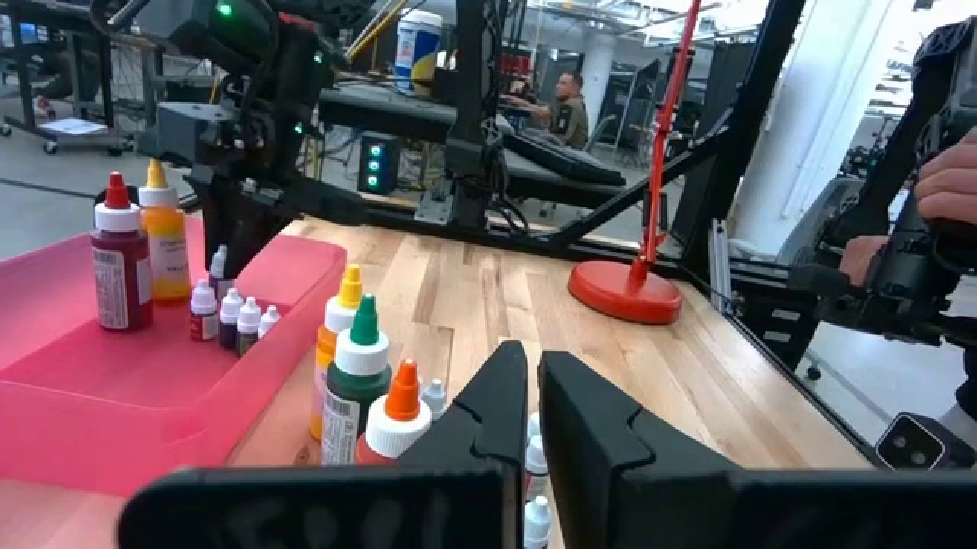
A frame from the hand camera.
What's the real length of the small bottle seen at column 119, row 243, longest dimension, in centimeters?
about 12.2 cm
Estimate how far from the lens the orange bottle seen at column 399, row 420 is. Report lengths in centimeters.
about 21.2 cm
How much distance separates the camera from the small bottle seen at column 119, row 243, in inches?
about 14.4 in
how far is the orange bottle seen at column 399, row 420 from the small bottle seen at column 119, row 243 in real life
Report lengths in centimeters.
about 29.8 cm
